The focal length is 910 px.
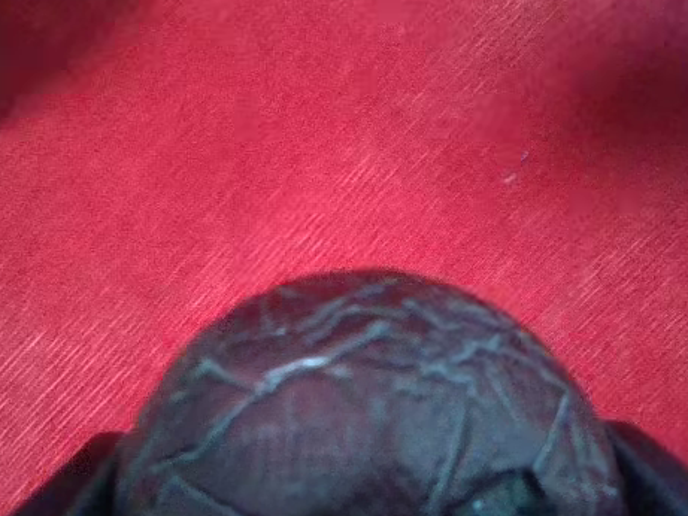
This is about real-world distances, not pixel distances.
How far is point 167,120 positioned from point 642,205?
0.148 metres

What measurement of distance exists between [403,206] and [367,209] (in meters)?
0.011

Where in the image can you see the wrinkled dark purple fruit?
(366, 424)

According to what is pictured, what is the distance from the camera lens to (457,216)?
281 mm

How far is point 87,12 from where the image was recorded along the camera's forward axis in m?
0.276

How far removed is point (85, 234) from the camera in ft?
0.924

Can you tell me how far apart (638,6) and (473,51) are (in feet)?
0.165

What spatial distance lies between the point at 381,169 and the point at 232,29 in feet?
0.204

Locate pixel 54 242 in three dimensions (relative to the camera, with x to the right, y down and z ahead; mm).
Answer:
(-90, -5, 282)

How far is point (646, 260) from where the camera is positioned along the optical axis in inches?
11.10

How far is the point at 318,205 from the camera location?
11.06 inches

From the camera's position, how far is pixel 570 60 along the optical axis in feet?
0.908

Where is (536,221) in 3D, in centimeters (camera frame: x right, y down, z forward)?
(5.9, -1.1, 28.1)

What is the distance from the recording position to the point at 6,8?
0.276m

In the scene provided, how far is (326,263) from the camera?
11.12 inches
